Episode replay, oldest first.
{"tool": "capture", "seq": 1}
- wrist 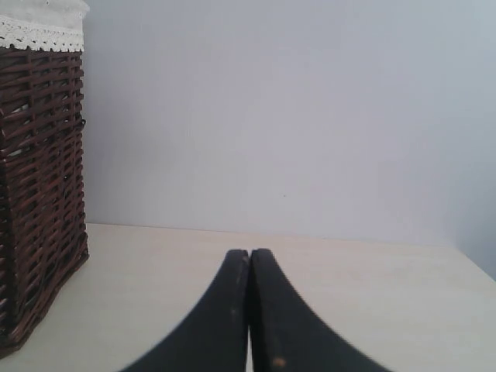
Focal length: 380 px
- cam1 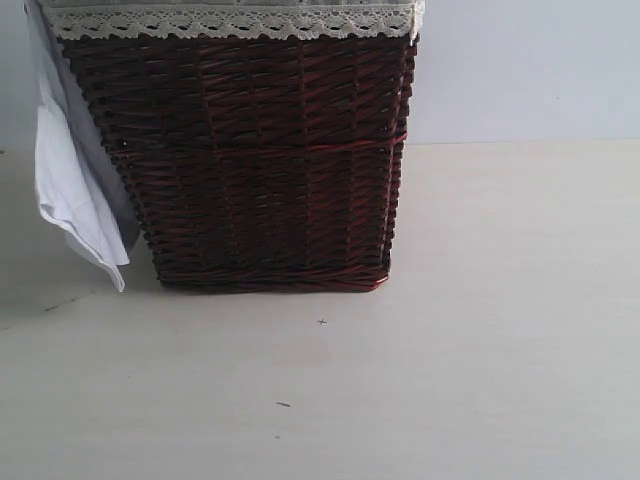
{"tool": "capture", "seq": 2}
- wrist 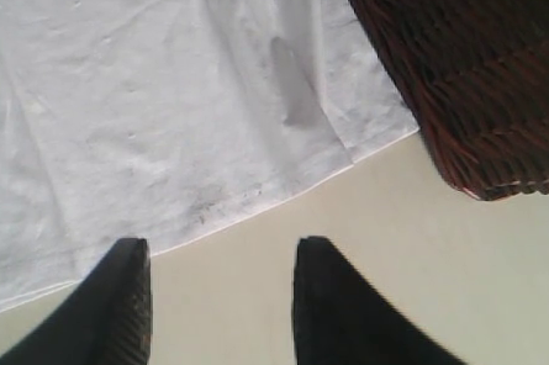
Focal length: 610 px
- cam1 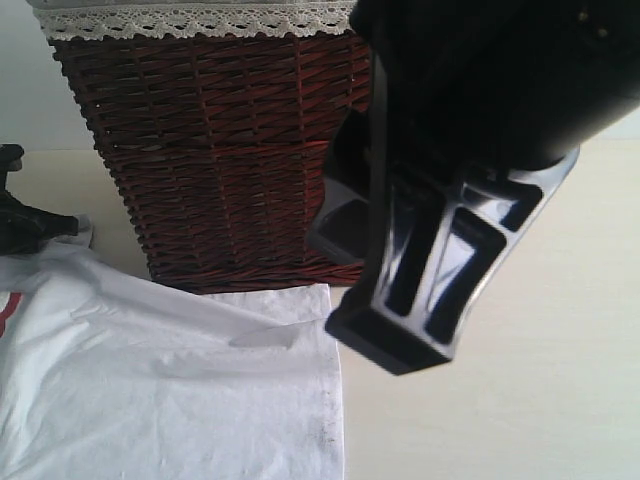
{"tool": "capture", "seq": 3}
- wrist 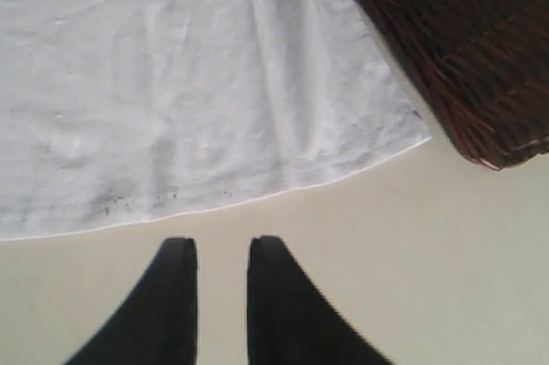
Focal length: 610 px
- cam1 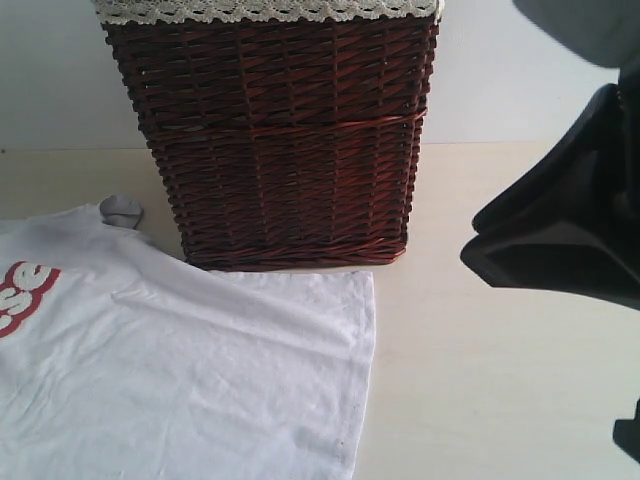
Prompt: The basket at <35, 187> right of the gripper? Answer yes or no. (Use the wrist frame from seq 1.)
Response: no

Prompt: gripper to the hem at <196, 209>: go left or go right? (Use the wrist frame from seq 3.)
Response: left

